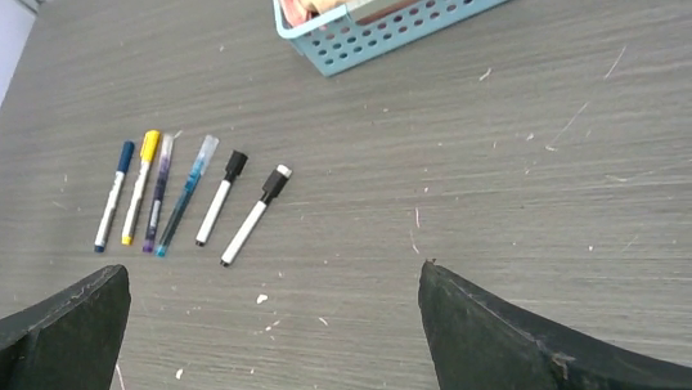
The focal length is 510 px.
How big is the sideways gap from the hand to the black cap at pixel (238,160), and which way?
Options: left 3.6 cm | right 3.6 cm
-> left 3.6 cm
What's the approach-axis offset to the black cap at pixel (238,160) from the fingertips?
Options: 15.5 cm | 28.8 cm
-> 28.8 cm
